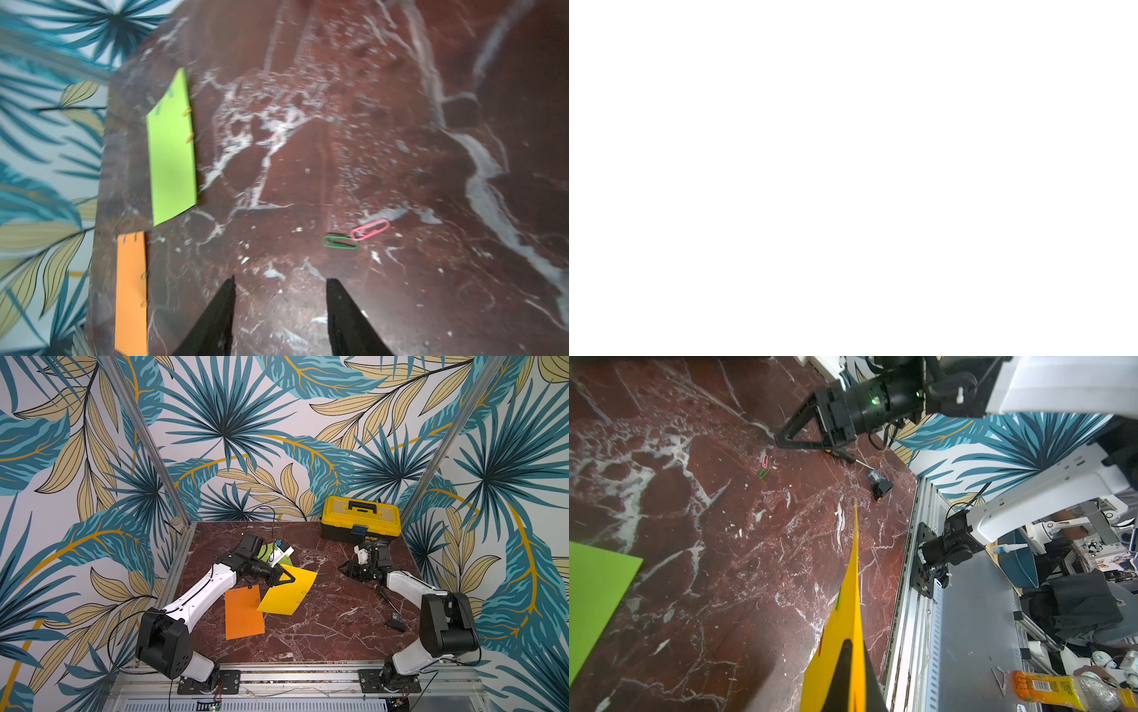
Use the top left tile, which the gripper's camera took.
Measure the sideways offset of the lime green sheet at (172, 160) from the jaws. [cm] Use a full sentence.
The lateral shift required before the jaws line up with the lime green sheet at (172, 160) is 18.0 centimetres to the left.
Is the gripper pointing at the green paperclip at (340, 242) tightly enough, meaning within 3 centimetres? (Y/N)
N
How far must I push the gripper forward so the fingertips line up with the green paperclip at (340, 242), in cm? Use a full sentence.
The green paperclip at (340, 242) lies ahead of the gripper tips, along the gripper axis, by 6.0 centimetres.
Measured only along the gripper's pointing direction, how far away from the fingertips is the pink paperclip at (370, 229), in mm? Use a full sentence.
The forward distance from the fingertips along the gripper's axis to the pink paperclip at (370, 229) is 55 millimetres.
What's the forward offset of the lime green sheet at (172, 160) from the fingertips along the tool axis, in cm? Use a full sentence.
The approach depth from the fingertips to the lime green sheet at (172, 160) is about 24.3 centimetres.
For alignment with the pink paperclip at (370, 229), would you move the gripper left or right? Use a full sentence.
The pink paperclip at (370, 229) lies to the gripper's right.
